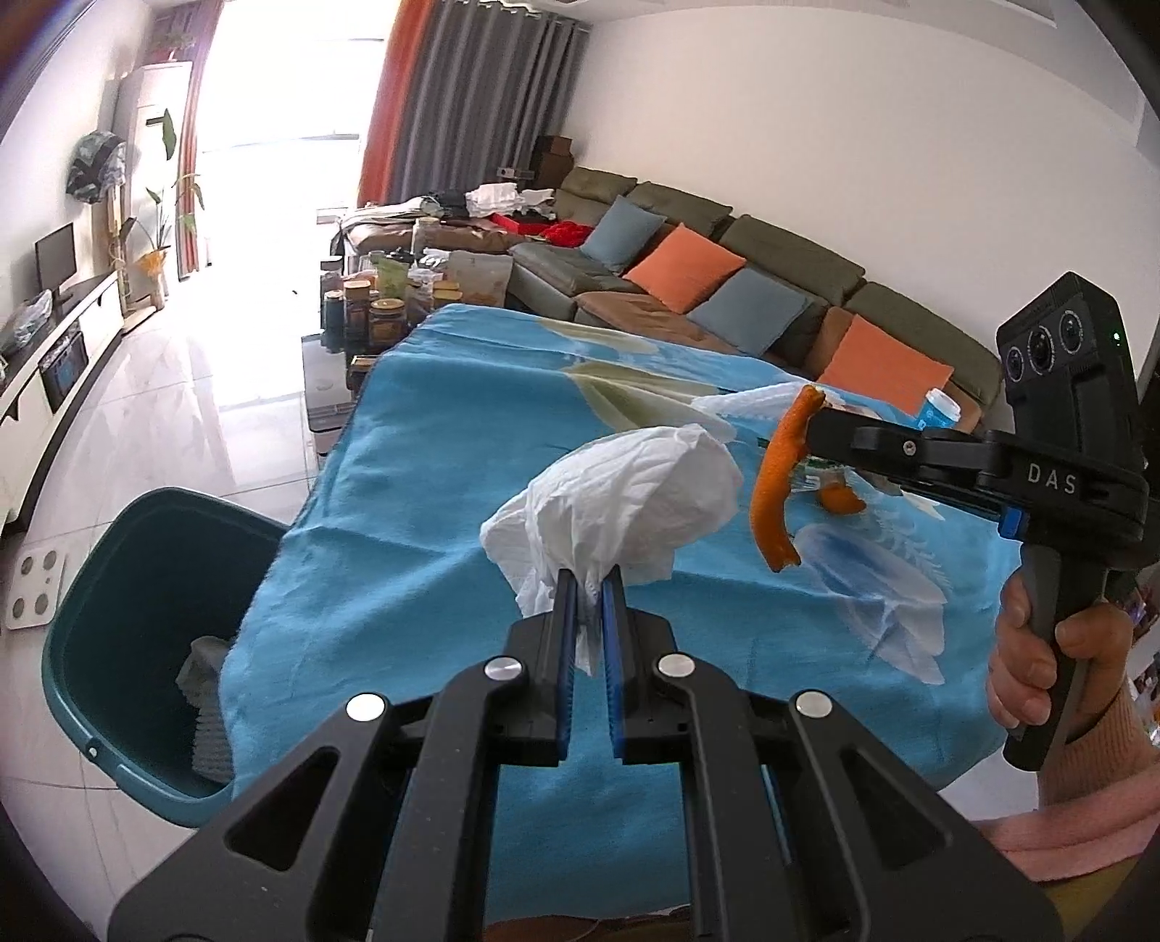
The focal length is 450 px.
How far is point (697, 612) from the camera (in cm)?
18.4
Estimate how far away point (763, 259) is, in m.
1.68
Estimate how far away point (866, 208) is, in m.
1.40
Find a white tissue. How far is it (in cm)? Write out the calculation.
Position in the image: (634, 495)
Edges: (551, 465), (671, 574)
Apparent size = √((671 − 551)² + (574 − 465)²) = 162 px
Real size ≈ 4.9 cm
Depth = focal length × real size ÷ apparent size = 450 × 4.9 ÷ 162 = 13.6 cm
